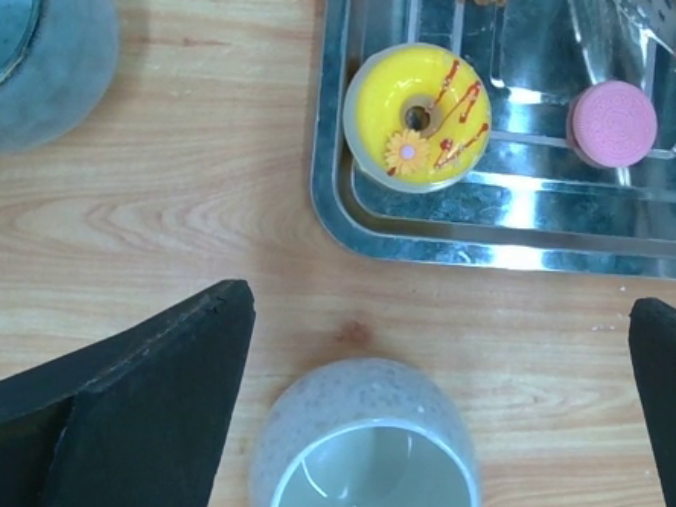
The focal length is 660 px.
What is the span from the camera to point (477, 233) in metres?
0.33

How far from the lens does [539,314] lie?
333 millimetres

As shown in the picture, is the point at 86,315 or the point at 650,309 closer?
the point at 650,309

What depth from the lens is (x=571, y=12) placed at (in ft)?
1.06

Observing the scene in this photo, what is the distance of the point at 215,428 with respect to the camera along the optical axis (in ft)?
0.44

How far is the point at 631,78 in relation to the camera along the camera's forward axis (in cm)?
32.6

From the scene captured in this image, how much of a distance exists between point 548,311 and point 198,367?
0.25m

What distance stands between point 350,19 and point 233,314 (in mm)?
213

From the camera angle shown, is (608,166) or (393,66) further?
(608,166)

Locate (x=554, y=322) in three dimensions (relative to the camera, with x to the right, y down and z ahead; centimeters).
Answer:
(11.4, 3.6, 33.4)

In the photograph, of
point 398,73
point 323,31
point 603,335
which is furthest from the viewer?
point 603,335

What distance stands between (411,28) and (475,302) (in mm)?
141

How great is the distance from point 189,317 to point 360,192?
0.21 meters

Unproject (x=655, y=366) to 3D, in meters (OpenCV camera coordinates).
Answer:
(0.062, 0.022, 0.122)

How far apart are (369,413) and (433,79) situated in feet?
0.48

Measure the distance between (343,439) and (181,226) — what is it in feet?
0.42

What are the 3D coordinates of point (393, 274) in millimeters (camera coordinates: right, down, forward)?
(29, 10, 328)

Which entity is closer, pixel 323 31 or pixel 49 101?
pixel 49 101

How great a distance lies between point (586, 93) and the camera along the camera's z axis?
0.32 meters

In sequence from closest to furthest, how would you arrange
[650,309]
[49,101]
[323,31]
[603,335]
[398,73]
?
[650,309] < [49,101] < [398,73] < [323,31] < [603,335]

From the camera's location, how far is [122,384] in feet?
0.32

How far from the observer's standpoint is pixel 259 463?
0.27m

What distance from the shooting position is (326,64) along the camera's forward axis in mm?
310
